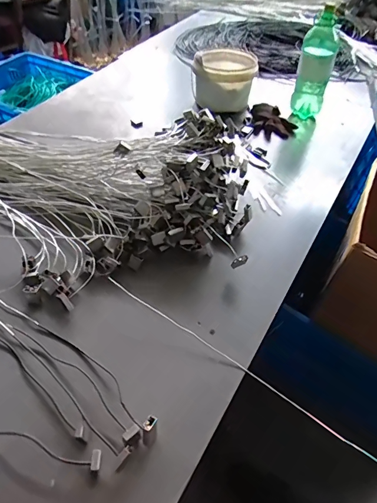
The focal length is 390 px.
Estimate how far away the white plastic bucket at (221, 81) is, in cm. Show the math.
Endpoints: (191, 68), (258, 68)
Real size ~ 22.8 cm
Apparent size = 258 - 191 = 67 px
Depth = focal length * real size / apparent size = 390 * 22.8 / 67 = 132.7 cm
